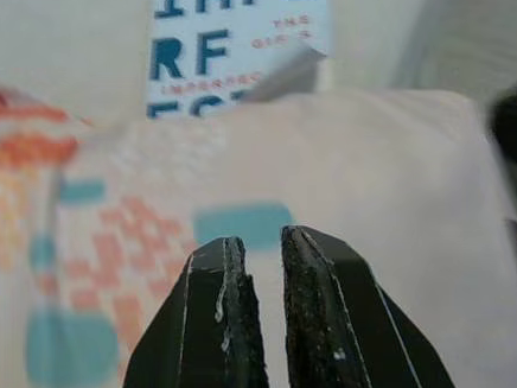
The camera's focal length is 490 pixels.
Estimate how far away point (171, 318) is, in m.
0.074
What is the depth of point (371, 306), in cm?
7.2
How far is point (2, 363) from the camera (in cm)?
15.0
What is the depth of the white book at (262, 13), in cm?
37.2
